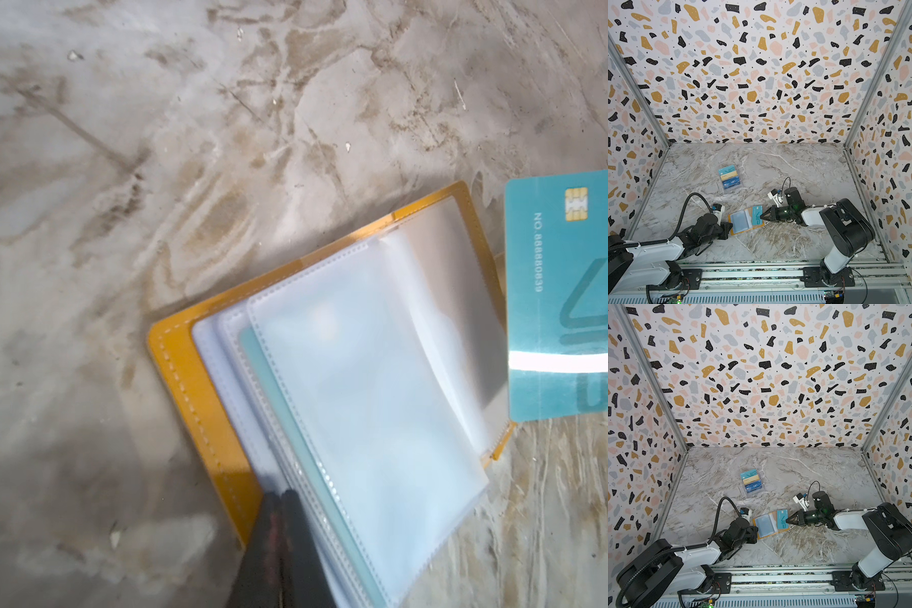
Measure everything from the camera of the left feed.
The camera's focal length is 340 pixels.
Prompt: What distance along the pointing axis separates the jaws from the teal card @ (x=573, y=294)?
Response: 6.0 centimeters

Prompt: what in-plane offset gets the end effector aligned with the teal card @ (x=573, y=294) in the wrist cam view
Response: 11.5 centimeters right and 3.7 centimeters up

